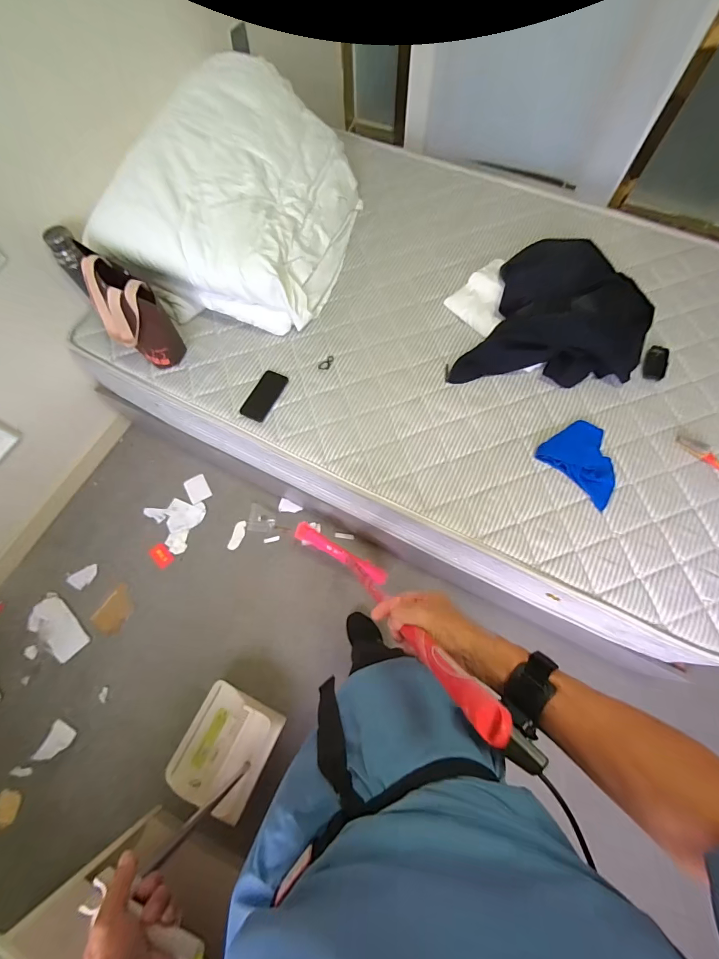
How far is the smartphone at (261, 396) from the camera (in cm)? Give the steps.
Edges: (279, 373), (248, 419)
True size parallel to the image plane ≈ 15.8 cm
Size in the image = √((279 − 248)² + (419 − 373)²) = 55 px
Focal length ≈ 390 px
Distance from the camera = focal length × true size ÷ size in the image = 390 × 15.8 ÷ 55 = 112.0 cm
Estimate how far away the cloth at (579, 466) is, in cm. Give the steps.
Edges: (538, 445), (608, 504)
True size parallel to the image plane ≈ 23.9 cm
Size in the image = √((608 − 538)² + (504 − 445)²) = 92 px
Distance from the camera = focal length × true size ÷ size in the image = 390 × 23.9 ÷ 92 = 101.3 cm
